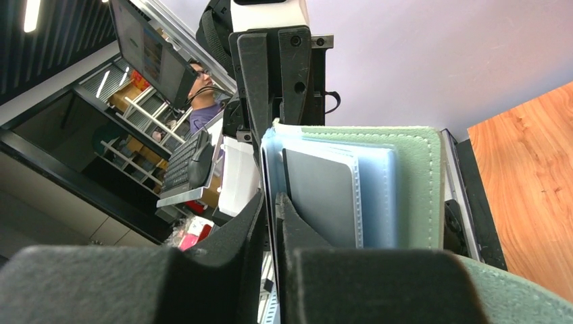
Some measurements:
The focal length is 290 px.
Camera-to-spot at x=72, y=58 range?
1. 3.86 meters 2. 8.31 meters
1
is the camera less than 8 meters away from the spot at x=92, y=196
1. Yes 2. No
1
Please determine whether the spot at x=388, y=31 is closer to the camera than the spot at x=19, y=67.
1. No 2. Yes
2
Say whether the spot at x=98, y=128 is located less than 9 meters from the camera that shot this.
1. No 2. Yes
2
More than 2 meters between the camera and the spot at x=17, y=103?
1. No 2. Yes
2
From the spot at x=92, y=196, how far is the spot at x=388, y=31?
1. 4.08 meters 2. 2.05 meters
1
